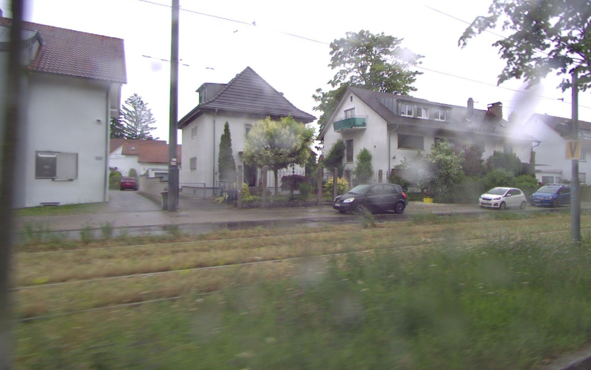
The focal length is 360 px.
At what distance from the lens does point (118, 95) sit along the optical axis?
30884 mm

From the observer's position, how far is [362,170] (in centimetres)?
3282

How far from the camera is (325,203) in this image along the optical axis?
74.1ft

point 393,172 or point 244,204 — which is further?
point 393,172

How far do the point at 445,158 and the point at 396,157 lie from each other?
5993mm

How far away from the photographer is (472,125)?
36434 mm

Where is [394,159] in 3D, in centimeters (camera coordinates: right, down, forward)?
(862, -210, 3138)

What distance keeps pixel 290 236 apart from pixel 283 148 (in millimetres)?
13356

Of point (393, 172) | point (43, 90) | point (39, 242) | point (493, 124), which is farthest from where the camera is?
point (493, 124)

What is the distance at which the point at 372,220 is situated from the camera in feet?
43.1

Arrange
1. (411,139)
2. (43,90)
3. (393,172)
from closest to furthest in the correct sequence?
(43,90) < (393,172) < (411,139)

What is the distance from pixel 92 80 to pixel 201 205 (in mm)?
9313

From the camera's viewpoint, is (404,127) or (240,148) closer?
(240,148)

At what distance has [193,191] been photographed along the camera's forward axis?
31.2m

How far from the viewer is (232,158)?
89.0 feet

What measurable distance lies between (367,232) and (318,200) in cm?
1183

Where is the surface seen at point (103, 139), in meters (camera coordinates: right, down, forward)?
(-11.09, -2.52, 21.60)

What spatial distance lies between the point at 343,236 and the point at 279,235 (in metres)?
1.77

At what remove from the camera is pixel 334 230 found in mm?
10857

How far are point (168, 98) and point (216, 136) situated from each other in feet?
31.1

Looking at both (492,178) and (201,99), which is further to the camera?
(201,99)

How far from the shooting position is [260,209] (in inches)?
752

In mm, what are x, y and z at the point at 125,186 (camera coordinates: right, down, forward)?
(-21613, 191, 47554)
